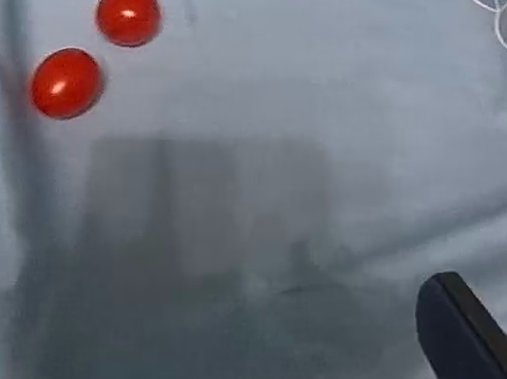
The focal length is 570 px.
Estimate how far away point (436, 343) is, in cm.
9.7
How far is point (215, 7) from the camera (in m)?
0.270
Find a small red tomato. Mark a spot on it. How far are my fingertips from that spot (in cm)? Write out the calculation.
Where the fingertips would meet: pixel (204, 270), depth ≈ 13.1 cm
Small red tomato: pixel (65, 81), depth ≈ 21.7 cm
Forward = object depth - fingertip depth = 21.7 - 13.1 = 8.6 cm
Right of the fingertips ≈ -5.4 cm
Down from the fingertips ≈ -5.0 cm
Straight-line distance = sqrt(forward^2 + right^2 + down^2) = sqrt(8.6^2 + (-5.4)^2 + (-5.0)^2) = 11.3 cm
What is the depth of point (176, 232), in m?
0.203
